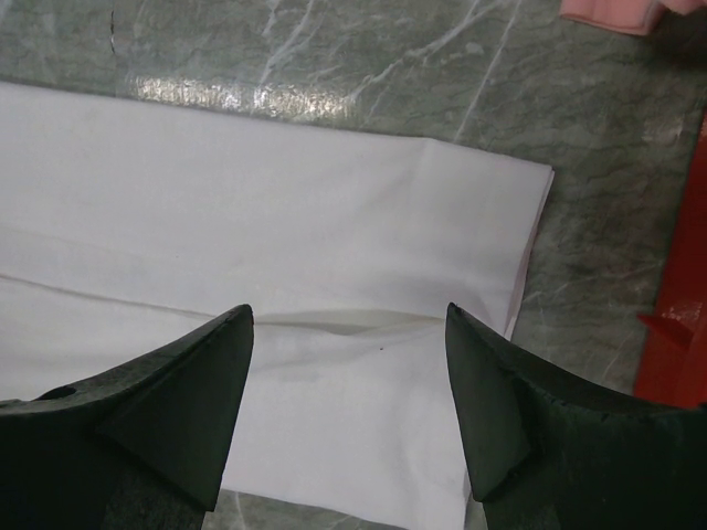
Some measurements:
Question: Does the direction the gripper faces take it within 2in of the white cloth located at (150, 218)? True or false?
Answer: false

Question: Tell the distance of the fingers tips to the pink cloth located at (634, 17).
Answer: 7.6in

Question: How far does the TCP still need to travel forward to reach the level of the white cloth located at (150, 218)?
Answer: 4.2in

